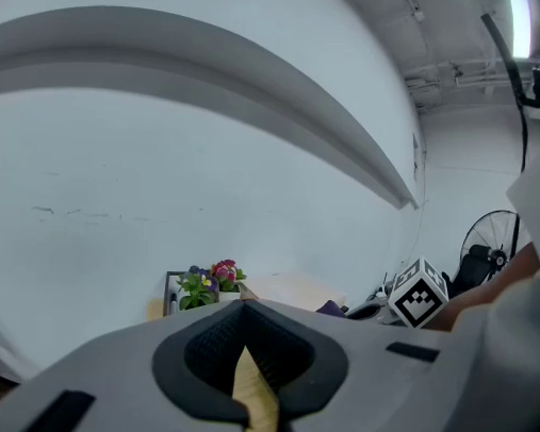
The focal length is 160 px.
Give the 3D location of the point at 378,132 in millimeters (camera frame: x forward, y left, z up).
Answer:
(731, -574, 430)

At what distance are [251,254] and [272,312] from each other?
0.483 metres

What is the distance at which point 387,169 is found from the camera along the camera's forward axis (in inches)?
40.00

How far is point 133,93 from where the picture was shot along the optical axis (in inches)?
10.78

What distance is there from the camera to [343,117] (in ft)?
1.919

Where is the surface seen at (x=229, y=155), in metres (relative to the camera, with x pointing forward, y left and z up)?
(0.464, 0.119, 0.186)

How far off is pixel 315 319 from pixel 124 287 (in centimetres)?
51.5

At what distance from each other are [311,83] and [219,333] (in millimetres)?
624

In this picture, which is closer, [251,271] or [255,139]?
[255,139]

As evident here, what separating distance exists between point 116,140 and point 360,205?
1217 mm

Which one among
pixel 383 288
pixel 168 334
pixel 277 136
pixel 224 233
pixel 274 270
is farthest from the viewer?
pixel 383 288

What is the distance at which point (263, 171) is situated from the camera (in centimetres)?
54.3

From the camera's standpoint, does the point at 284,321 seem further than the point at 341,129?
No

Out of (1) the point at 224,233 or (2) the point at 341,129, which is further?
(2) the point at 341,129

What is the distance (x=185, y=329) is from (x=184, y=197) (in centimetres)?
40.8

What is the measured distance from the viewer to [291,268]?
0.691 metres

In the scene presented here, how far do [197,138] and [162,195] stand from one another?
188mm

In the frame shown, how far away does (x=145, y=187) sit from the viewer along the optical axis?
337mm

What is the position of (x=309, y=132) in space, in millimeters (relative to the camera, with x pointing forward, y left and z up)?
(650, -174, 354)

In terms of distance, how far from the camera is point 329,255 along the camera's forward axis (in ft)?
2.833

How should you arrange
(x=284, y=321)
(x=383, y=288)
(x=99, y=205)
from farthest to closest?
(x=383, y=288), (x=99, y=205), (x=284, y=321)

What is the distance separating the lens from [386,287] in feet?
5.333

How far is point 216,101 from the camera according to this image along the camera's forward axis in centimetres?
41.4
